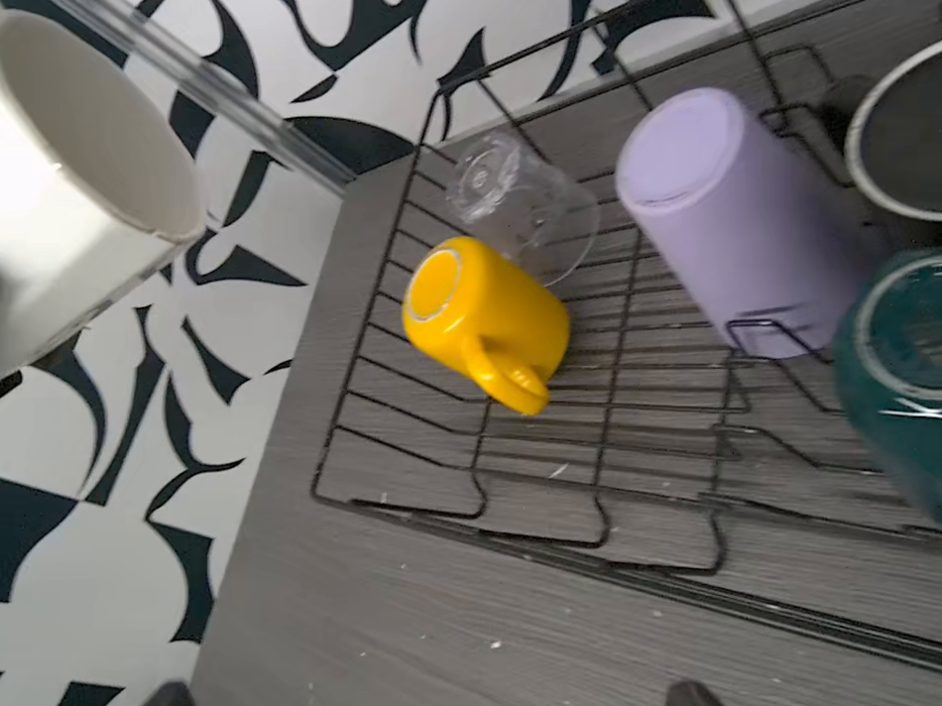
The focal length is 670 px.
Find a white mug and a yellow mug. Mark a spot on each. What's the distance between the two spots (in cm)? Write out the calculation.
White mug: at (35, 175), depth ≈ 19.1 cm
Yellow mug: at (485, 319), depth ≈ 42.4 cm
Difference in the image plane ≈ 14.9 cm
Depth difference = 42.4 - 19.1 = 23.3 cm
Distance = √(difference in the image plane² + depth difference²) = √(14.9² + 23.3²) = 27.7 cm
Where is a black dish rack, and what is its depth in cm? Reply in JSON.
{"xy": [689, 481], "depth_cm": 39.7}
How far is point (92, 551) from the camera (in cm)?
69.8
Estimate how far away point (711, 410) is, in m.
0.379
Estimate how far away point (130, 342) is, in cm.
73.6
